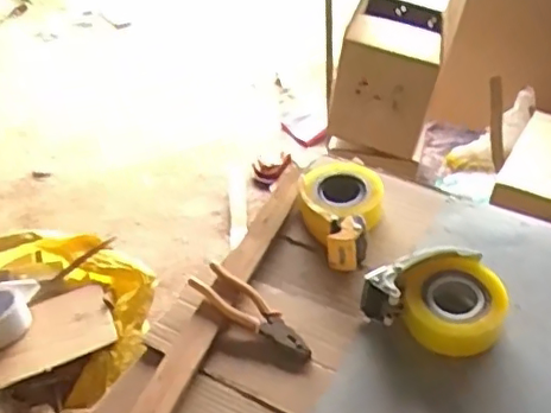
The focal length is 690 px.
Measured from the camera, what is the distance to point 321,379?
2.711ft

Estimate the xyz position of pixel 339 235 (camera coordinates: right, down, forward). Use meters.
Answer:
(0.085, 0.039, 0.921)

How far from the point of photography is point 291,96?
2.538 m

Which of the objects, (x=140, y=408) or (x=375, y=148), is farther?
(x=375, y=148)

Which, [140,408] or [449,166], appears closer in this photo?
[140,408]

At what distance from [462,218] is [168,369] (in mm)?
476

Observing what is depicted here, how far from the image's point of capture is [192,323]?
89.6 centimetres

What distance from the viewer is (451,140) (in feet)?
7.187

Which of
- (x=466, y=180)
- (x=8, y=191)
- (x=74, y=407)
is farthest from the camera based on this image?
(x=8, y=191)

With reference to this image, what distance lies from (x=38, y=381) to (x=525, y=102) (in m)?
1.667

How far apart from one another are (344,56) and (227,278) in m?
0.818

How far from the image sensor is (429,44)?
1.571m

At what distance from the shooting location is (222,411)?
2.654 ft

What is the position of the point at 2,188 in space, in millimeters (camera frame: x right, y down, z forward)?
(-920, -62, 2369)

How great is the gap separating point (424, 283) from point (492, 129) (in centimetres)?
128.1

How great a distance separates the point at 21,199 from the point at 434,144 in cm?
136.7

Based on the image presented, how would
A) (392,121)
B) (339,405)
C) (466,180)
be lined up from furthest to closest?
(466,180), (392,121), (339,405)

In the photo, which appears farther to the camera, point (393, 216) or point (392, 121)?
point (392, 121)

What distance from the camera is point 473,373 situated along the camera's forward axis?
823 mm

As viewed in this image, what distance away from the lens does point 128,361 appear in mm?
926

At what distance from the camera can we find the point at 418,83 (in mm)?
1611

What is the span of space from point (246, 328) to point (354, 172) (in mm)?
302

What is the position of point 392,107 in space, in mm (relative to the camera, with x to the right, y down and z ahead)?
(286, -242, 1675)
